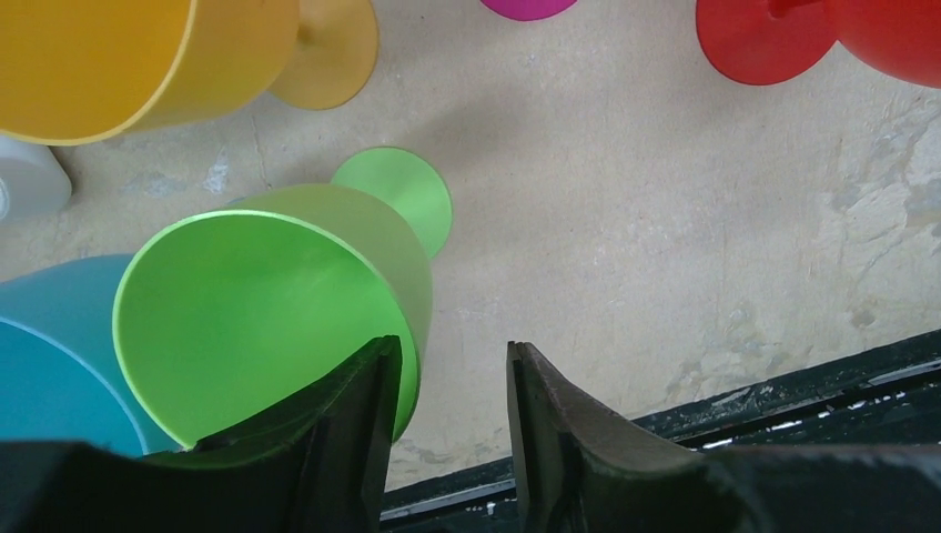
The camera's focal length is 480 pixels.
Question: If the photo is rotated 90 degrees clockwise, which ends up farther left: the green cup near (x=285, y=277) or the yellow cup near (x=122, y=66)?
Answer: The green cup.

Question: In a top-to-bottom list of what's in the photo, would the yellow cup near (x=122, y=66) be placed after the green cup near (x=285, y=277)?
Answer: No.

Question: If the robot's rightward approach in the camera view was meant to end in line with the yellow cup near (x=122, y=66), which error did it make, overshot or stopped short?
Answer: Overshot.

